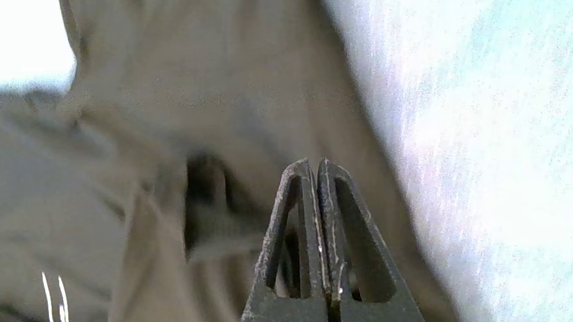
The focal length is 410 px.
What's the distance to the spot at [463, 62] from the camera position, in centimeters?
17.0 centimeters.
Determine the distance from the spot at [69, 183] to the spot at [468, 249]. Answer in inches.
10.1 inches.
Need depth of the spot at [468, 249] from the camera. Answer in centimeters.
17.8 centimeters.
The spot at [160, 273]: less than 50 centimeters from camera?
Yep.
